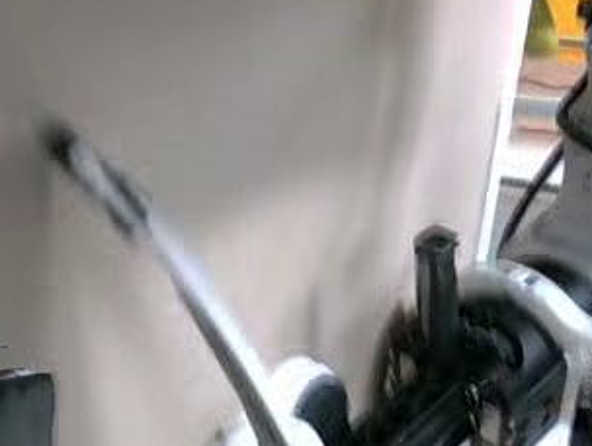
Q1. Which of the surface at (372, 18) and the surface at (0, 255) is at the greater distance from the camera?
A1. surface at (372, 18)

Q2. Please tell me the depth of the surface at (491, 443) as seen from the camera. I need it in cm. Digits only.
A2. 26.7

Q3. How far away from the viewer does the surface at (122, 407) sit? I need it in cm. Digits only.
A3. 15.0

